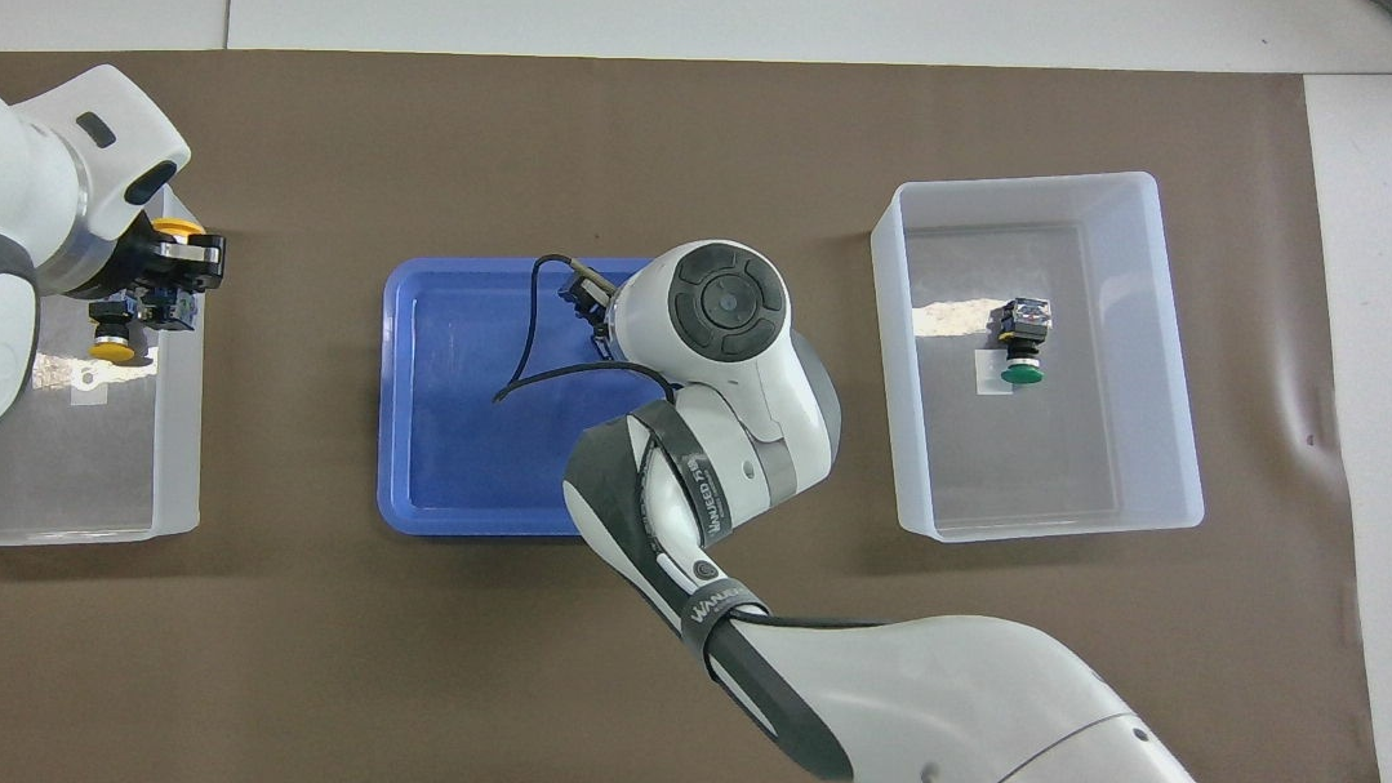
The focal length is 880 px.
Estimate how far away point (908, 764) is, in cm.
40.7
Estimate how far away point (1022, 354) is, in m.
0.872
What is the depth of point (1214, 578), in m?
0.857
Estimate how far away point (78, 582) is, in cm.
85.0
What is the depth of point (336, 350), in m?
0.888
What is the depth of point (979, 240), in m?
0.898
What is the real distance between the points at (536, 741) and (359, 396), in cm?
37.6
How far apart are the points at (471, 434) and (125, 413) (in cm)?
33.6
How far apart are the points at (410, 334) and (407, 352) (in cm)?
1.9
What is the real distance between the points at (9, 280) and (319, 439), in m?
0.490
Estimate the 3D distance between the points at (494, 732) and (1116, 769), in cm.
58.8
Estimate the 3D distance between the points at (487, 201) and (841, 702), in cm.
63.7
